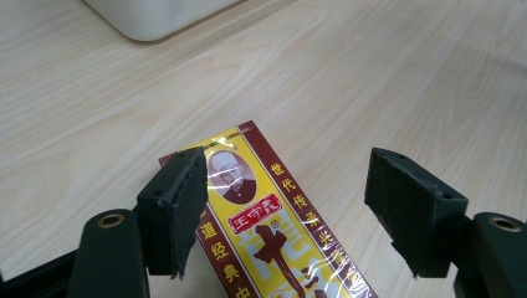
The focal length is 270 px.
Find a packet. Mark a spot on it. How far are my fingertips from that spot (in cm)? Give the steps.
Where the fingertips would meet: pixel (288, 164), depth ≈ 11.2 cm
Packet: pixel (277, 255), depth ≈ 12.5 cm
Forward = object depth - fingertip depth = 12.5 - 11.2 = 1.3 cm
Right of the fingertips ≈ -0.3 cm
Down from the fingertips ≈ 4.3 cm
Distance = √(forward² + right² + down²) = √(1.3² + (-0.3)² + 4.3²) = 4.5 cm
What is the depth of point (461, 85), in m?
0.255
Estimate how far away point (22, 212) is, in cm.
13.8
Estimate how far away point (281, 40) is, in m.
0.243
